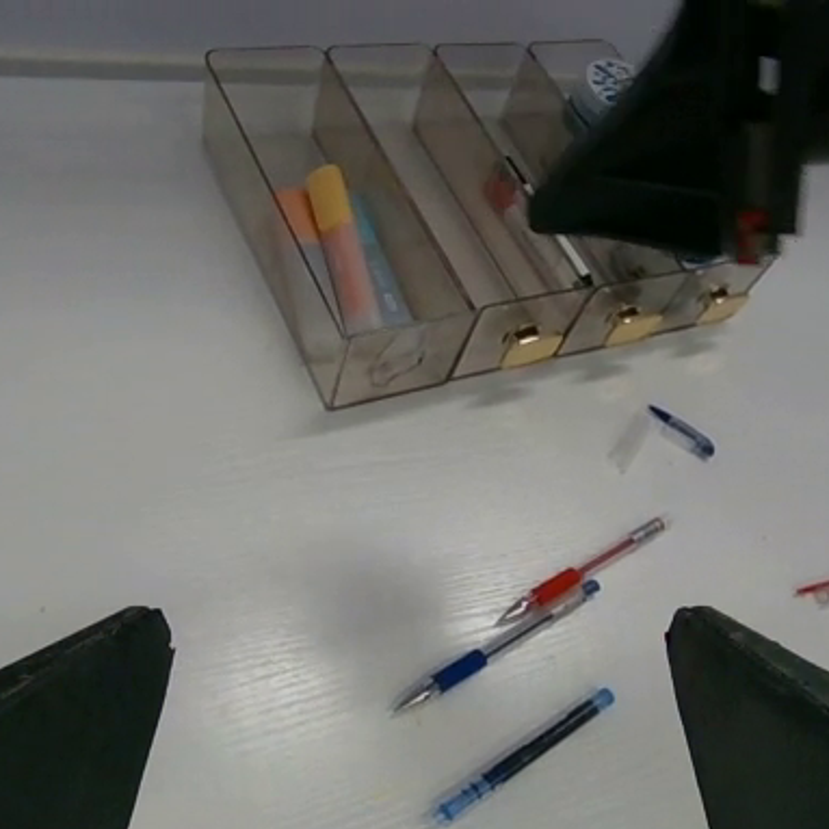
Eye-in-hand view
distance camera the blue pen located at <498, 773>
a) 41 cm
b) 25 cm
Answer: a
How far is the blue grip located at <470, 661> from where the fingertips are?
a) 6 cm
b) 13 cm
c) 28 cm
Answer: c
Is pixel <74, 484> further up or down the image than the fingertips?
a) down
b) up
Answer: b
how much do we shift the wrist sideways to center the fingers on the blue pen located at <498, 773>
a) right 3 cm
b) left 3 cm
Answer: a
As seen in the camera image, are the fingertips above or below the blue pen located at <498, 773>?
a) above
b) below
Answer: a
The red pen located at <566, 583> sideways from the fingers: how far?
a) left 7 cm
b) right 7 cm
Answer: b
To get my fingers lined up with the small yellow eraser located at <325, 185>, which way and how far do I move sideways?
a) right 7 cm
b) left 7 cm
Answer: b
